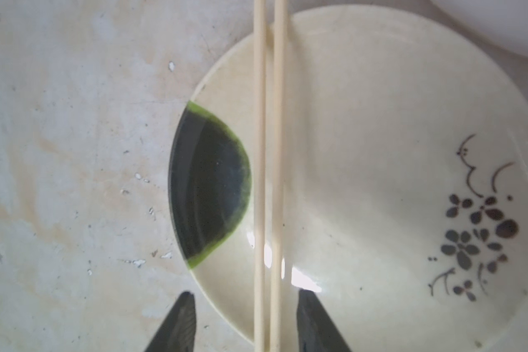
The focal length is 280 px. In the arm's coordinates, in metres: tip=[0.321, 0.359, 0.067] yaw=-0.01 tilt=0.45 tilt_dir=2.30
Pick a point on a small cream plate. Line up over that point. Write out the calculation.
Small cream plate: pixel (373, 153)
Spot straight below the gripper: (278, 236)
Gap right in the image ~ 0.040 m
Gap up in the image ~ 0.041 m
Image right, in the arm's axes = (cos(yaw), sin(yaw)) = (cos(-0.01), sin(-0.01)) = (1.000, -0.010)
Image up, in the arm's axes = (-sin(yaw), cos(yaw)) = (0.010, 1.000)
Move = gap right * image right + gap up * image up = 0.040 * (1.000, -0.010) + 0.041 * (0.010, 1.000) = (0.040, 0.041) m
Goal = tip + move = (0.321, 0.359) + (0.040, 0.041) = (0.361, 0.400) m
Distance to move = sqrt(0.040**2 + 0.041**2) = 0.057 m
Already lined up (within 0.02 m)? 0.057 >= 0.02, so no
